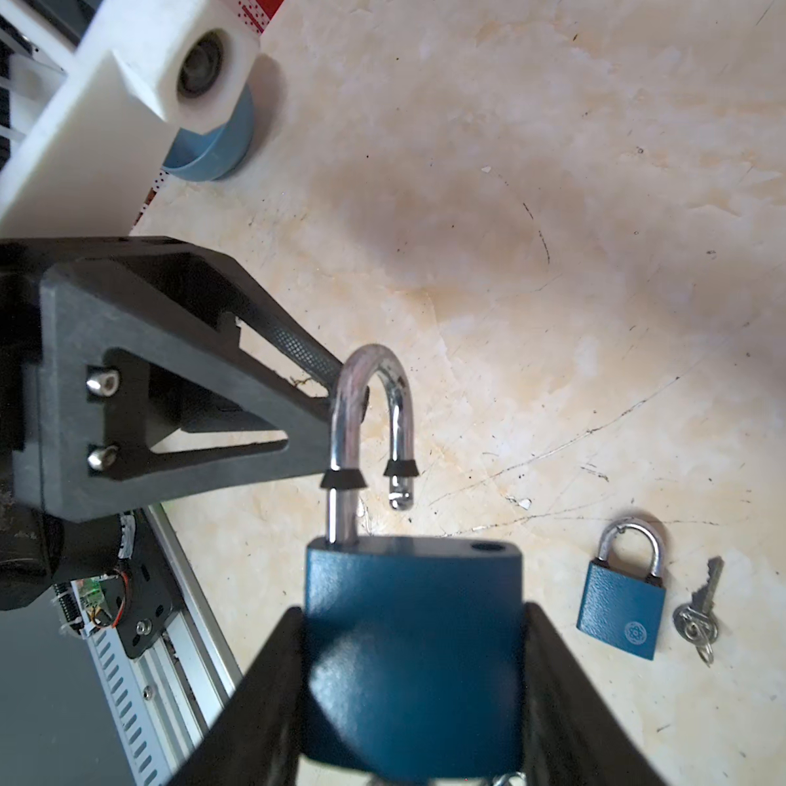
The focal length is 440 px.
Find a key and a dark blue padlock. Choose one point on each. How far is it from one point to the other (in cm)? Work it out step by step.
Key: pixel (693, 615), depth ≈ 22.6 cm
Dark blue padlock: pixel (414, 612), depth ≈ 8.3 cm
Gap across the image ≈ 16.3 cm
Depth gap = 22.6 - 8.3 = 14.3 cm
Straight-line distance = sqrt(gap across the image^2 + depth gap^2) = sqrt(16.3^2 + 14.3^2) = 21.7 cm
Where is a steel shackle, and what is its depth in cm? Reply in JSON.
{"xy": [370, 361], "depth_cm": 10.3}
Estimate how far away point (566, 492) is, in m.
0.262
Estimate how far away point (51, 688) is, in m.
0.423
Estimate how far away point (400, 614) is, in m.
0.083
